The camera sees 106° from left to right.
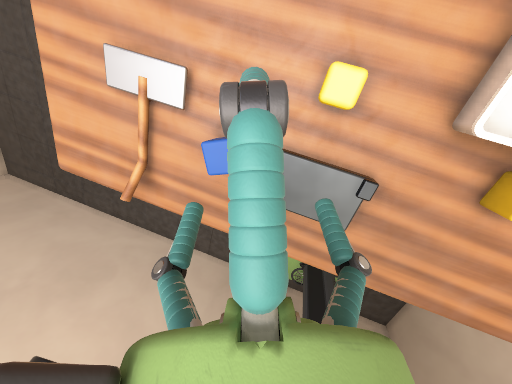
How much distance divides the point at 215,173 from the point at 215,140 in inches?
1.84

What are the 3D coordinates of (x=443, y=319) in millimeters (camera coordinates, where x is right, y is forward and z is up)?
(1026, 1066, -697)

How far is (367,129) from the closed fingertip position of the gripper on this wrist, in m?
0.21

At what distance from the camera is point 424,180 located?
0.27 metres

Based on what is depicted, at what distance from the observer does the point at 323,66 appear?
0.25 meters

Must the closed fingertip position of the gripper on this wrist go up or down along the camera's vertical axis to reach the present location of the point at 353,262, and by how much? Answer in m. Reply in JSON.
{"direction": "down", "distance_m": 0.051}

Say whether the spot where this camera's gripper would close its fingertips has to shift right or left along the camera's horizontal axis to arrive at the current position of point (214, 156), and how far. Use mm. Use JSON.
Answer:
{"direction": "left", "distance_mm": 59}

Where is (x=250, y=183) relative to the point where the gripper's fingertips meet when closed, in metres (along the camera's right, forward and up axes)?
(-0.002, -0.091, -0.009)

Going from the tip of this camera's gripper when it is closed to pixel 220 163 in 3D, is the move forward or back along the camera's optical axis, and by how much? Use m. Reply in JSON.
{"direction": "forward", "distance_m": 0.143}

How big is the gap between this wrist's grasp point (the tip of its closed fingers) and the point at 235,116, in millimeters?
88

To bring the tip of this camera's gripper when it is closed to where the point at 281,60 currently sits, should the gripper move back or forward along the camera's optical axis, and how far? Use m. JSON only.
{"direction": "forward", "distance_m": 0.124}

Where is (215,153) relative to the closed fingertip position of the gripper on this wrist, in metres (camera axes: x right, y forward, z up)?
(-0.058, 0.139, 0.043)

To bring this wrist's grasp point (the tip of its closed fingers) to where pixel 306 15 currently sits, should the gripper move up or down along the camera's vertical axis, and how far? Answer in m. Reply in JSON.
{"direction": "up", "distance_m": 0.201}

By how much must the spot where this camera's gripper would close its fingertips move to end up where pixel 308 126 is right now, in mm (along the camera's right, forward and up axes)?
(73, 145, 83)

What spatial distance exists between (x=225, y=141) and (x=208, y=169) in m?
0.05

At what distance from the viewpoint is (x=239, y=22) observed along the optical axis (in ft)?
0.82

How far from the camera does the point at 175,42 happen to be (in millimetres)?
278

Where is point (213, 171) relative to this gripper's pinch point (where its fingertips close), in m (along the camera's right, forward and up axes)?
(-0.063, 0.150, 0.019)

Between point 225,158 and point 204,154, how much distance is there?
3.2cm

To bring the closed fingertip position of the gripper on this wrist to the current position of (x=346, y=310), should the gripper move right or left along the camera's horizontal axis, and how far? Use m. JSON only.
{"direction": "right", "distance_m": 0.039}
